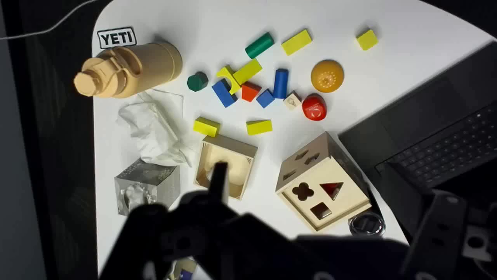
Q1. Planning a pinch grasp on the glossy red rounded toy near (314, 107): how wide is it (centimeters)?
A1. Around 5.0 centimeters.

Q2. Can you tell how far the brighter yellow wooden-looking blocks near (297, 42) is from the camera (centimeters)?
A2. Around 59.9 centimeters.

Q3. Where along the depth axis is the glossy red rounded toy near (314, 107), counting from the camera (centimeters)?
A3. Around 62.5 centimeters.

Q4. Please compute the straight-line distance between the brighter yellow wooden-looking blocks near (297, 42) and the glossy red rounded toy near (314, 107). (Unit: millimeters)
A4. Around 144 millimeters.

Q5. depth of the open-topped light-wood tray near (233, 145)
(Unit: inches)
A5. Around 27.8 inches.

